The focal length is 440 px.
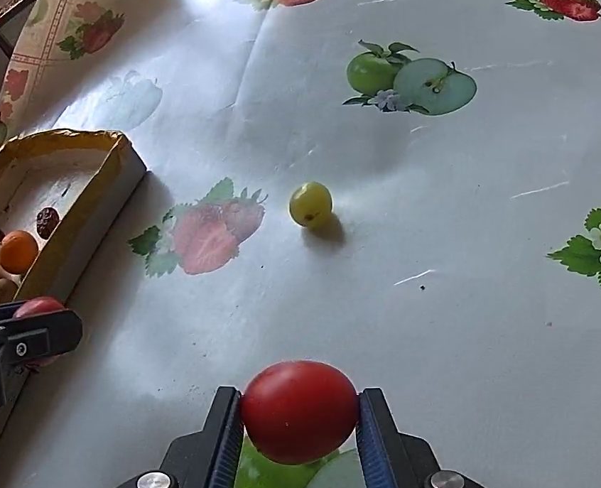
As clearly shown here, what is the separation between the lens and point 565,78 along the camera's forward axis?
25.1cm

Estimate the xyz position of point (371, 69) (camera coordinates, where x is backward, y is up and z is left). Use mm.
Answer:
(-299, 129, -52)

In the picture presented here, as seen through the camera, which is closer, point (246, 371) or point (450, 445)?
point (450, 445)

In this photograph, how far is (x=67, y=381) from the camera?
22.4 cm

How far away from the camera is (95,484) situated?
177 mm

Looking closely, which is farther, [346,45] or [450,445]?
[346,45]

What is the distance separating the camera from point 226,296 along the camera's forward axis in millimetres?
230

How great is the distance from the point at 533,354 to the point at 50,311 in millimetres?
206

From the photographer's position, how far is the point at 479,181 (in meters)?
0.226

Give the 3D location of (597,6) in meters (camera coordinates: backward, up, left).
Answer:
(-0.288, 0.227, -0.269)

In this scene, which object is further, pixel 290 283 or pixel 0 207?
pixel 0 207

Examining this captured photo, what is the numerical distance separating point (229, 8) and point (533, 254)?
0.357m

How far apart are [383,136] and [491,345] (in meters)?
0.151

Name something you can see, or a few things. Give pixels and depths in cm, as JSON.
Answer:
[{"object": "tray", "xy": [124, 172], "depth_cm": 29.7}]

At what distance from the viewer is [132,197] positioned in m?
0.309

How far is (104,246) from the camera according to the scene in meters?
0.286

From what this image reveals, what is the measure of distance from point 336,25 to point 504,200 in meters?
0.214

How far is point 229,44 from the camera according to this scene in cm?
35.6
